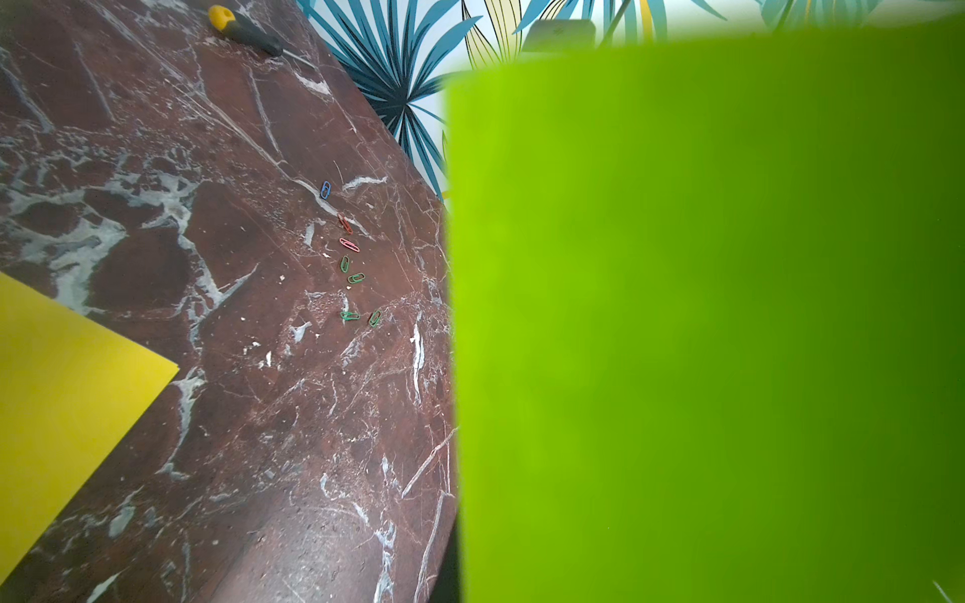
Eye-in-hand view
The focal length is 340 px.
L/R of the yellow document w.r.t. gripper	left
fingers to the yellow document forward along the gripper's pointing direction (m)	0.09
